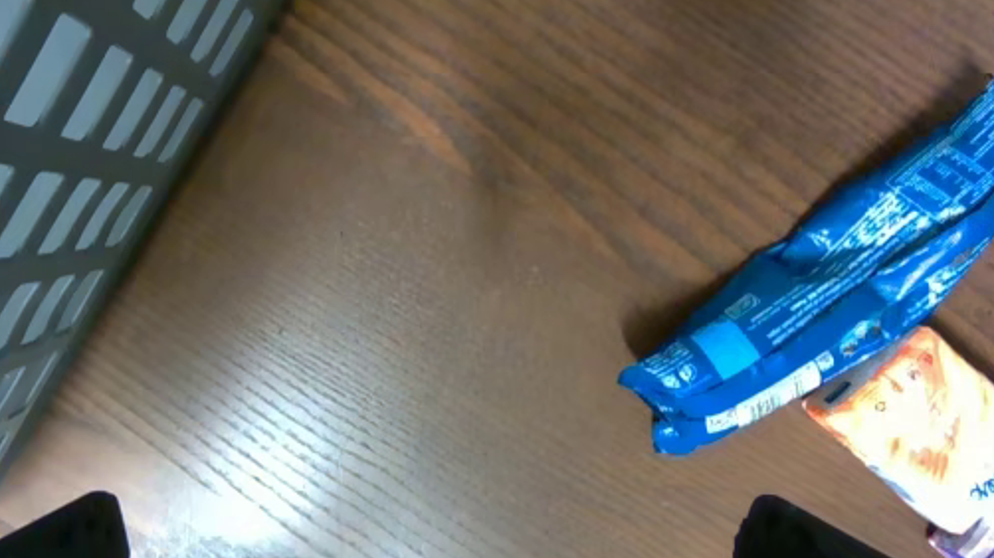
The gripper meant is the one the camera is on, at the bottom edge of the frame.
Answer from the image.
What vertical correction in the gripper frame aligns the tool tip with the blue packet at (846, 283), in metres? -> 0.033 m down
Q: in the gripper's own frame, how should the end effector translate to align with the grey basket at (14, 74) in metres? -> 0.085 m left, 0.057 m up
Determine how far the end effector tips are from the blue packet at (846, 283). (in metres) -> 0.237 m
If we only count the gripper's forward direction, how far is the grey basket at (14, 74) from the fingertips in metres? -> 0.069 m
